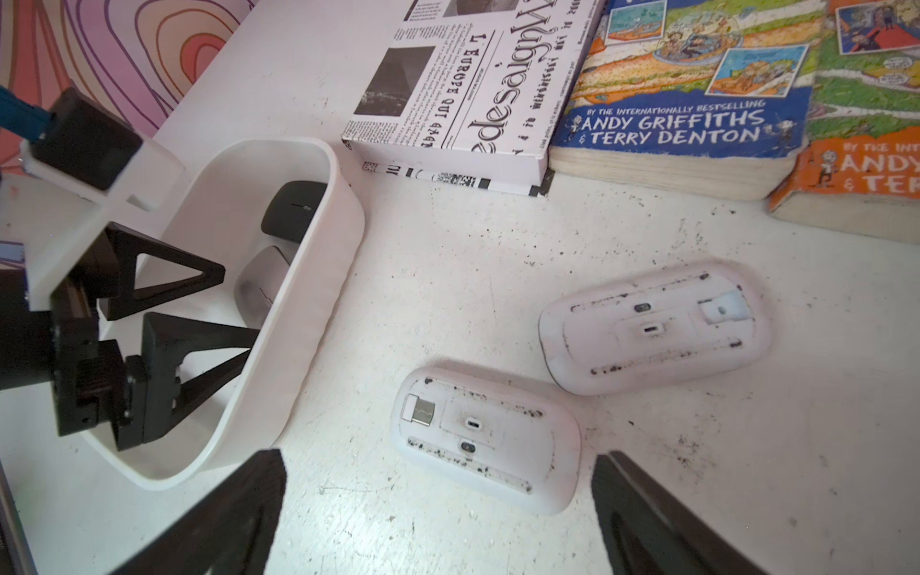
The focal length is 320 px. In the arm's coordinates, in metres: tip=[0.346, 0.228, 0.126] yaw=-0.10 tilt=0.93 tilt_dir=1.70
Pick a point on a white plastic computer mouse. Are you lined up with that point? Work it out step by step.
White plastic computer mouse: at (483, 432)
Where the gripper would land, going straight down: (494, 459)
Gap right in the picture ≈ -0.005 m
Gap up in the picture ≈ 0.013 m
Picture right, in the arm's axes = (cos(yaw), sin(yaw)) = (cos(-0.10), sin(-0.10)) = (0.995, -0.100)
Picture up, in the arm's axes = (-sin(yaw), cos(yaw)) = (0.100, 0.995)
Move = gap right × picture right + gap up × picture up = -0.005 × (0.995, -0.100) + 0.013 × (0.100, 0.995) = (-0.004, 0.013) m
Goal = tip + move = (0.346, 0.228) + (-0.004, 0.013) = (0.342, 0.241) m
Distance to move = √((-0.004)² + 0.013²) = 0.014 m
Lined up (within 0.02 m)? 0.014 < 0.02, so yes
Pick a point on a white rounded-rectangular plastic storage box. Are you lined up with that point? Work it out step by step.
White rounded-rectangular plastic storage box: at (234, 426)
Where the gripper would land, going straight down: (494, 459)
Gap right in the picture ≈ -0.157 m
Gap up in the picture ≈ 0.015 m
Picture right, in the arm's axes = (cos(yaw), sin(yaw)) = (cos(-0.10), sin(-0.10)) = (0.995, -0.100)
Picture up, in the arm's axes = (-sin(yaw), cos(yaw)) = (0.100, 0.995)
Move = gap right × picture right + gap up × picture up = -0.157 × (0.995, -0.100) + 0.015 × (0.100, 0.995) = (-0.155, 0.031) m
Goal = tip + move = (0.346, 0.228) + (-0.155, 0.031) = (0.191, 0.259) m
Distance to move = √((-0.155)² + 0.031²) = 0.158 m
Lined up (within 0.02 m)? 0.158 ≥ 0.02, so no
